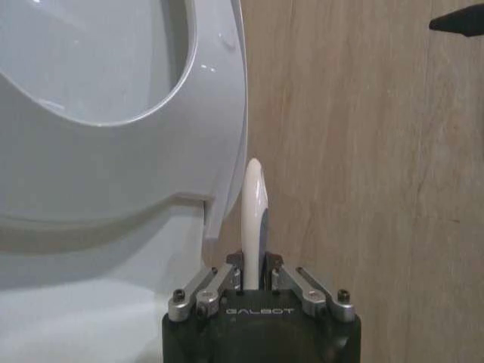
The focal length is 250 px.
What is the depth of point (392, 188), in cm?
47.9
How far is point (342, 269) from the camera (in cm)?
52.3
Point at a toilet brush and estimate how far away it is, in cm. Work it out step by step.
Position in the image: (254, 219)
Opposite edges: (241, 223), (267, 223)
Size in the image = 267 - 241 = 26 px
Physical size ≈ 2.1 cm
Depth = focal length * physical size / size in the image = 250 * 2.1 / 26 = 20.2 cm
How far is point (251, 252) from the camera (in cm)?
19.1
